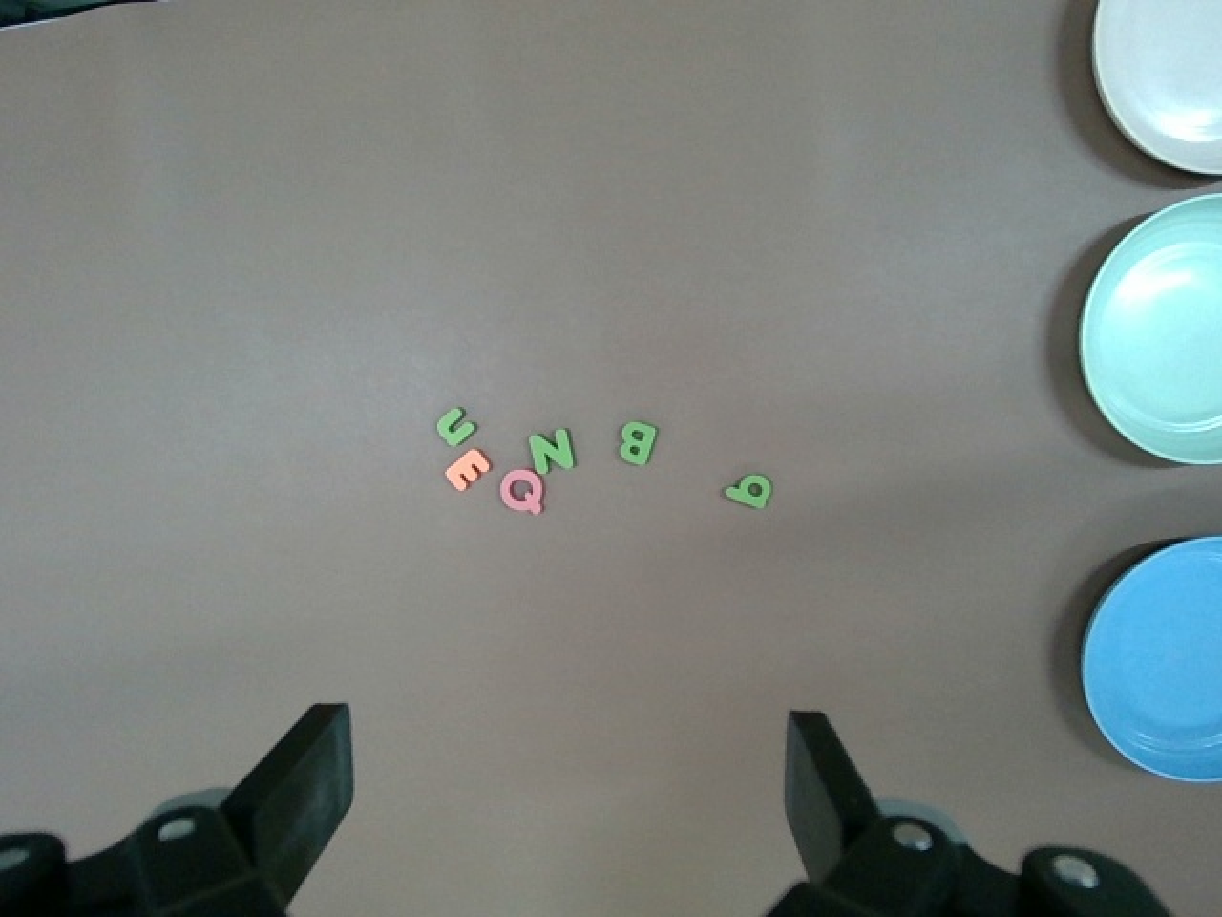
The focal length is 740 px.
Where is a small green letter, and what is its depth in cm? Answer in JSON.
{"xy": [638, 434], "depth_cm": 57.9}
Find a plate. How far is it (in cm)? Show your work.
Pixel: (1152, 650)
Endpoints: (1152, 554), (1152, 770)
Span in pixels = 770 - 554 = 216 px
Actual span: about 17.3 cm
Distance from the camera = focal length * actual span / span in pixels = 740 * 17.3 / 216 = 59.3 cm
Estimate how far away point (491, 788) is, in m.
0.613
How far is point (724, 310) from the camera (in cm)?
57.1
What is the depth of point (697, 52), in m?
0.551
